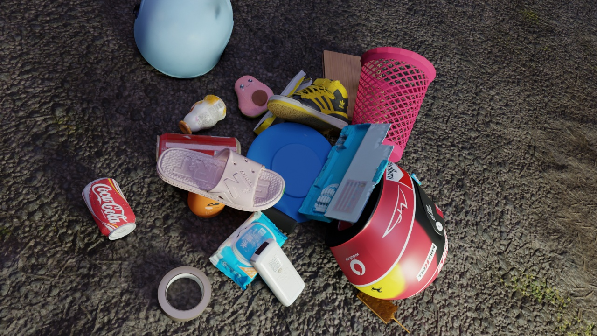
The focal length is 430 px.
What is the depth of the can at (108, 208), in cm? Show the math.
Opposite edges: (94, 180), (124, 236)
True size across the view ≈ 11.8 cm
Size in the image = √((124 − 94)² + (236 − 180)²) = 64 px
Depth = focal length × true size ÷ size in the image = 430 × 11.8 ÷ 64 = 79.3 cm
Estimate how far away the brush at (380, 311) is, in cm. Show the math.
Opposite edges: (366, 294), (408, 332)
True size across the view ≈ 11.7 cm
Size in the image = √((408 − 366)² + (332 − 294)²) = 57 px
Depth = focal length × true size ÷ size in the image = 430 × 11.7 ÷ 57 = 88.3 cm
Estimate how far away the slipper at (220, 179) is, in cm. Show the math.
Opposite edges: (161, 153), (281, 196)
True size across the view ≈ 23.3 cm
Size in the image = √((281 − 161)² + (196 − 153)²) = 127 px
Depth = focal length × true size ÷ size in the image = 430 × 23.3 ÷ 127 = 78.9 cm
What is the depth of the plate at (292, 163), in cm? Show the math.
Opposite edges: (303, 125), (276, 209)
True size across the view ≈ 19.2 cm
Size in the image = √((303 − 276)² + (209 − 125)²) = 88 px
Depth = focal length × true size ÷ size in the image = 430 × 19.2 ÷ 88 = 93.8 cm
